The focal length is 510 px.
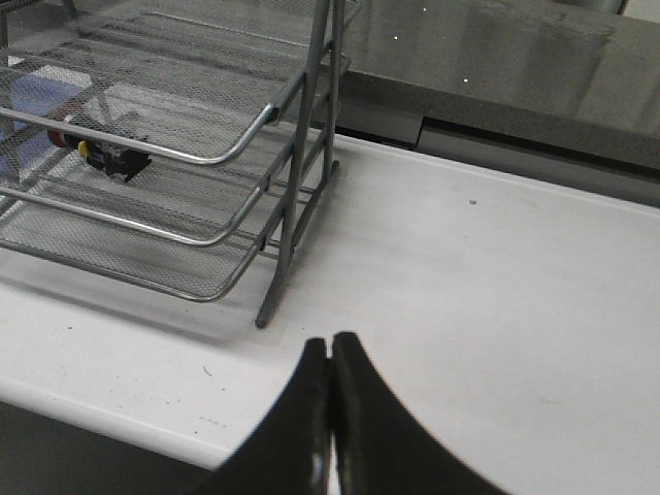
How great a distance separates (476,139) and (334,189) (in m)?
0.209

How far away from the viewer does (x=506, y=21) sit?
90.5 centimetres

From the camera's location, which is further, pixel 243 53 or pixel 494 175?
pixel 494 175

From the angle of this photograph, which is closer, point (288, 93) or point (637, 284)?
point (288, 93)

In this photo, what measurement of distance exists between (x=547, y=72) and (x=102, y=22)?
0.574 meters

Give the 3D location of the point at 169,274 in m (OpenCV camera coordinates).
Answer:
(-0.142, 0.035, 0.460)

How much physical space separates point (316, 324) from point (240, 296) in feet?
0.239

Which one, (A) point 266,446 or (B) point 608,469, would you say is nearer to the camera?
(A) point 266,446

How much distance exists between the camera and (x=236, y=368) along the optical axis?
0.398 meters

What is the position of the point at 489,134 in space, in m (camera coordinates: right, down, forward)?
(0.210, -0.130, 0.659)

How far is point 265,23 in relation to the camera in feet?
1.813

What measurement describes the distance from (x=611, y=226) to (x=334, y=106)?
36.8 cm

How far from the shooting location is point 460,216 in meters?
0.591

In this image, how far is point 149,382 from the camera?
0.380 metres

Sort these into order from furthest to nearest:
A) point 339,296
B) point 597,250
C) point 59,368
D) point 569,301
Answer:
point 597,250 → point 569,301 → point 339,296 → point 59,368

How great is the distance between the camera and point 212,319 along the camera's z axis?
0.432 meters

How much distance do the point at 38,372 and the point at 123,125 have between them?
0.191 m

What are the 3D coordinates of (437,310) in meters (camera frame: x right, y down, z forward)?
(0.103, 0.070, 0.472)

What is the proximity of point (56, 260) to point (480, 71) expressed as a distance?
0.565 m

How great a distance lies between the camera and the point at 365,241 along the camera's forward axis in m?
0.536

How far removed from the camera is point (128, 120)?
359mm

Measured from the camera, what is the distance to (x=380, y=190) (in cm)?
61.2

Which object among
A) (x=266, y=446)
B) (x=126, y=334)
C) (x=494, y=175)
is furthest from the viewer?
(x=494, y=175)
